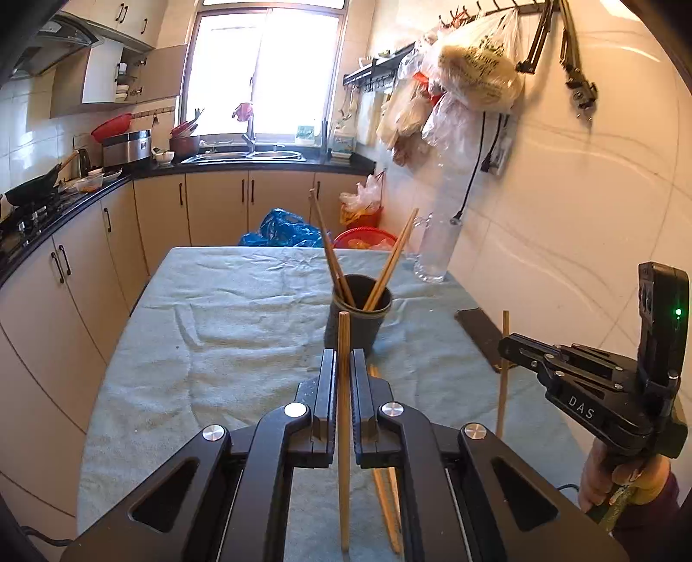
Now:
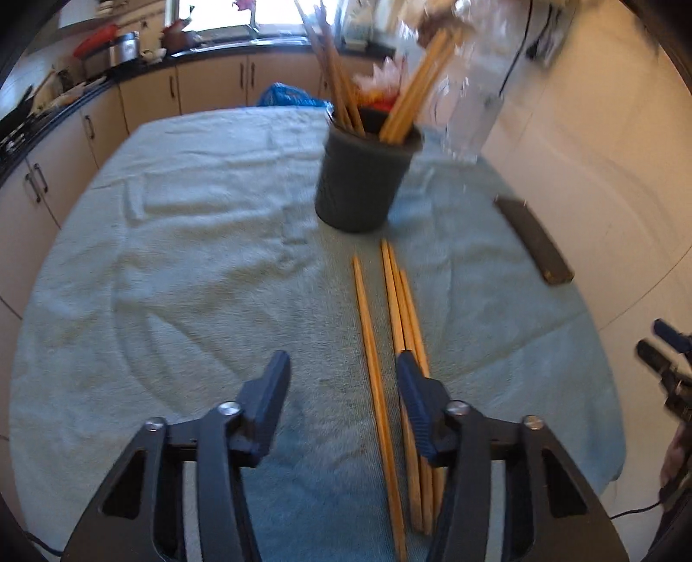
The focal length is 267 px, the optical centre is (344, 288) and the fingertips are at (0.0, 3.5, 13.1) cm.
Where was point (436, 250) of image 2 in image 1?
[406, 366]
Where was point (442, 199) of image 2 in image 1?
[413, 324]
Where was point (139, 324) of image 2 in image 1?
[217, 420]
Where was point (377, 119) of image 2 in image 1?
[362, 291]
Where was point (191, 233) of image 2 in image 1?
[243, 362]
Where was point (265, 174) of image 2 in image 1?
[286, 317]
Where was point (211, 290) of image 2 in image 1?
[266, 401]
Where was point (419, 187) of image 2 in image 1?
[395, 320]
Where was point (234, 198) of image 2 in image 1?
[268, 337]
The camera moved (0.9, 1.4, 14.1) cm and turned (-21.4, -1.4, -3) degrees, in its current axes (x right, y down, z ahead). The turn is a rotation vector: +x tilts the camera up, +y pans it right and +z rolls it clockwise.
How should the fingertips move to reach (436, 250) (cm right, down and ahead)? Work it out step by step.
Same point in image 1: (406, 366)
Lens distortion: small
Corrected for the turn = (406, 366) rotated by (21.4, 1.4, 3) degrees = (409, 267)
Shift in x = 409 − 436 = -27 px
Pixels from centre = 409 − 344 = 65 px
Depth = (focal length × move right − pixels from centre × move ahead) / shift = (267 × 0.9 − 65 × 14.1) / (-27) = (240.3 − 916.5) / (-27) = -676.2 / (-27) = 25.0 cm
Right of the camera ≈ 9.0 cm
Down from the camera ≈ -3.7 cm
From the fingertips = (right, down, depth) − fingertips = (9.0, -3.7, 25.0) − (0.0, 3.5, 13.1) = (9.0, -7.2, 11.9) cm
Between the fingers? no
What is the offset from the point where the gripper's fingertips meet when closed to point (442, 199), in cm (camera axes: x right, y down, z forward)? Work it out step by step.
Same point in image 1: (413, 324)
Lens distortion: too large to triangulate
Depth ≈ 31.4 cm
Right of the camera ≈ 12.7 cm
Down from the camera ≈ -11.5 cm
From the fingertips = (right, down, depth) − fingertips = (12.7, -11.5, 31.4) − (0.0, 3.5, 13.1) = (12.7, -15.0, 18.3) cm
Between the fingers? no
